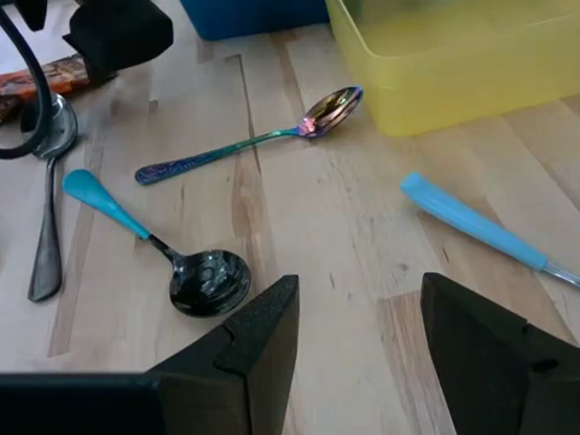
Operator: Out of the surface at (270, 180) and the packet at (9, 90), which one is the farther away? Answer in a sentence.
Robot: Ranking the surface at (270, 180) and the packet at (9, 90) by depth, the farther comes out as the packet at (9, 90).
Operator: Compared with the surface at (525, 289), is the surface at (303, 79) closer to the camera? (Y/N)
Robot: N
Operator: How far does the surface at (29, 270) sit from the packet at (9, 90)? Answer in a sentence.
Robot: The Euclidean distance from the packet at (9, 90) to the surface at (29, 270) measures 19.5cm.
